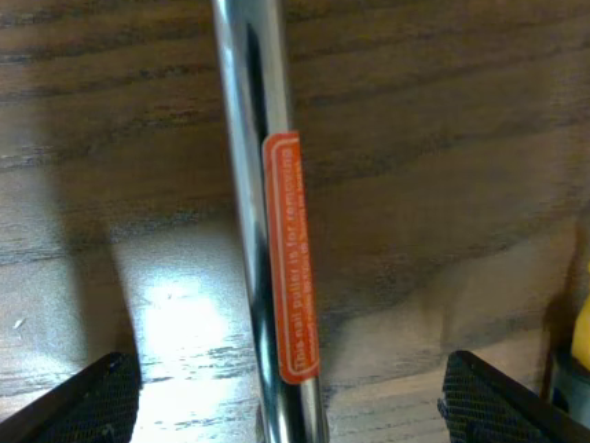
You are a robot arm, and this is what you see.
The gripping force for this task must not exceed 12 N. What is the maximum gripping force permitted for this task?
12 N
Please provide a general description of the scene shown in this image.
A shiny metal bar bearing an orange label with white text lies on a dark wood-grain surface, which reflects a bright light at the lower left. Two dark gripper fingers are visible at the bottom of the view, and a partly visible yellow and dark object is at the right edge.
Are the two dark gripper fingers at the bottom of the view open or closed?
Open
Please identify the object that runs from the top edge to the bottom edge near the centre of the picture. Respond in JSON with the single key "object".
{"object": "nail puller"}
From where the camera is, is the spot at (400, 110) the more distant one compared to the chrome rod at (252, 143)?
Yep.
